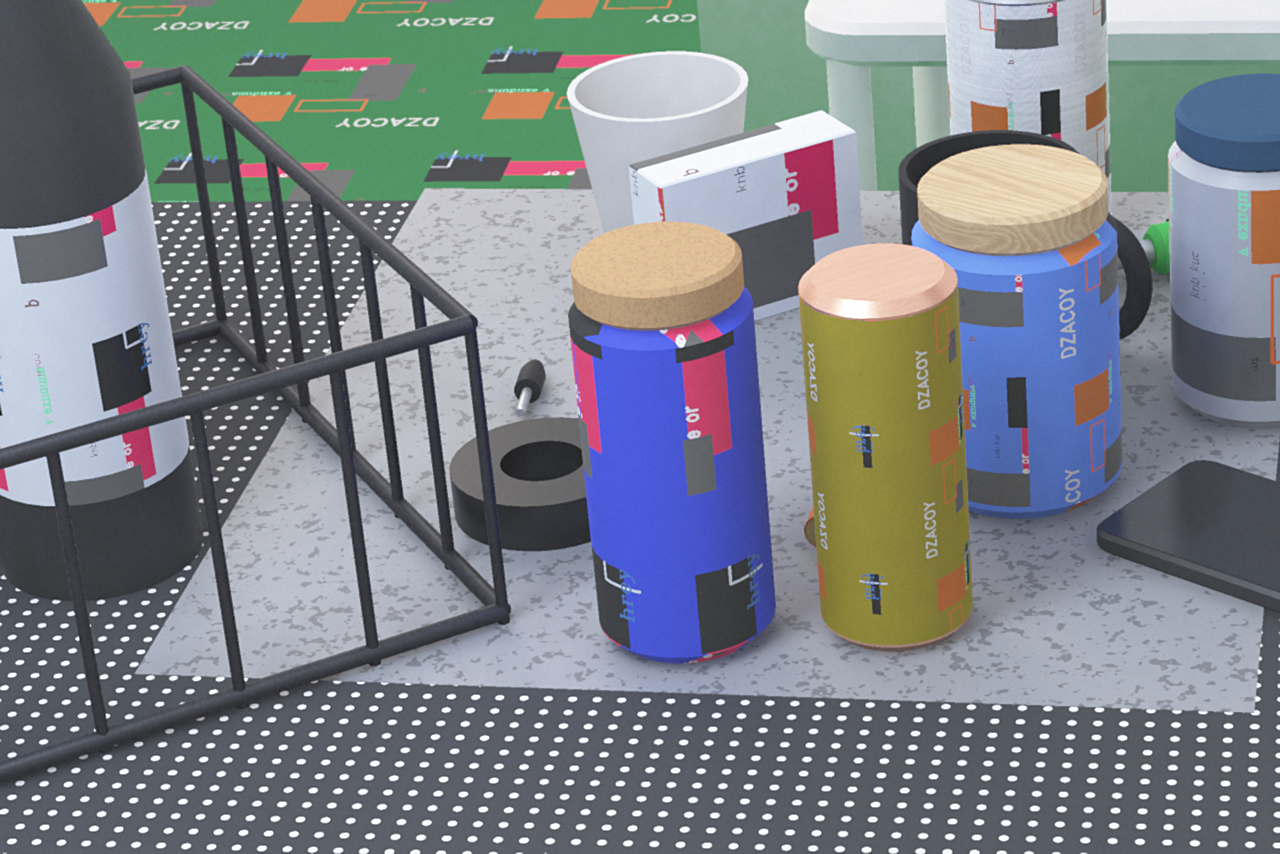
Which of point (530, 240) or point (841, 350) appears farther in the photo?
point (530, 240)

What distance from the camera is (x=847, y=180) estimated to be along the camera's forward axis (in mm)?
1483

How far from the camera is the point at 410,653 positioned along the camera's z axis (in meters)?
1.277

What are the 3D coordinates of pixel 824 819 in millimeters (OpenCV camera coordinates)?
(59, 126, 1164)

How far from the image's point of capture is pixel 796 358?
1.456m

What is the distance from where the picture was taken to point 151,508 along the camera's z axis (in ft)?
4.341

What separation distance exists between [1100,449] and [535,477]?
21.5 centimetres

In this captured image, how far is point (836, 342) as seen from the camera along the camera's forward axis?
1197 mm

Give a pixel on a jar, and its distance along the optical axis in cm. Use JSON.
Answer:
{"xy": [1031, 323], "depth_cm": 128.2}

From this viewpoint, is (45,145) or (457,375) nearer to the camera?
(45,145)

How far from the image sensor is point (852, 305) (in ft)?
3.906

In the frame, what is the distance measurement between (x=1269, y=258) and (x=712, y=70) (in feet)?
1.009

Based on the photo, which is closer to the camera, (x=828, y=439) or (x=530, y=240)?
(x=828, y=439)

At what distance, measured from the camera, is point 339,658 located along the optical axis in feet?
4.145

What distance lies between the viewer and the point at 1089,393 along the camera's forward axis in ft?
4.277

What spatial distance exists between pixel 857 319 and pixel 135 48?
257.3cm

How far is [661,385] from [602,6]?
8.211 ft

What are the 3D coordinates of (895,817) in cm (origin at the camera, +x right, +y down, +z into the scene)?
(8.2, 12.5, 116.1)
